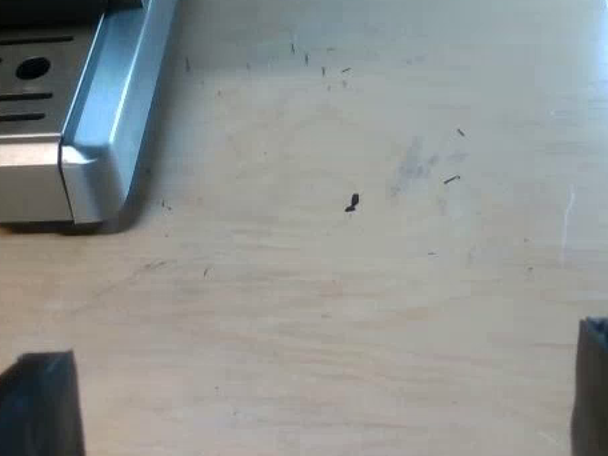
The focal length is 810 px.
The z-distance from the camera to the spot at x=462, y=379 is 37 cm.
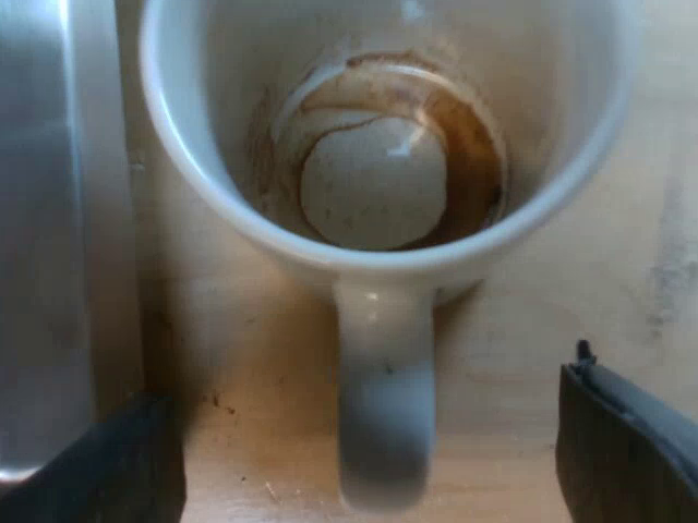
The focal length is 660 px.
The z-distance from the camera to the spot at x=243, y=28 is 14 cm.
